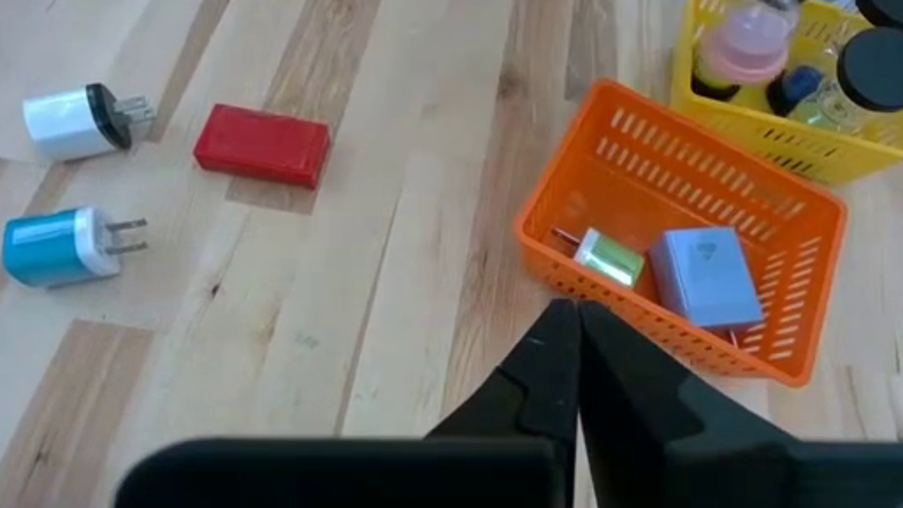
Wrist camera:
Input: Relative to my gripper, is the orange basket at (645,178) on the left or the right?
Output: right
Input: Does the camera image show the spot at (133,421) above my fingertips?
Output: no
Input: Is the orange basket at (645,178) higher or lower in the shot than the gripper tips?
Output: higher
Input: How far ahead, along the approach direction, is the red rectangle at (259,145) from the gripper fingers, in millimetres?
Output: 205 millimetres
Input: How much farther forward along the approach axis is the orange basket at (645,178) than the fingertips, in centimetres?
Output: 24.5 centimetres
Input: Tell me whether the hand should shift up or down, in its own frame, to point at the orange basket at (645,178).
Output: down
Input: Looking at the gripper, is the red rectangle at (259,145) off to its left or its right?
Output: left
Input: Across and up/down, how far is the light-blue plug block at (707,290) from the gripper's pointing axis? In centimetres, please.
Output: right by 8.6 centimetres, down by 8.1 centimetres
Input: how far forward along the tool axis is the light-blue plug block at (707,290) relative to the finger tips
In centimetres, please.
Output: 17.4 centimetres
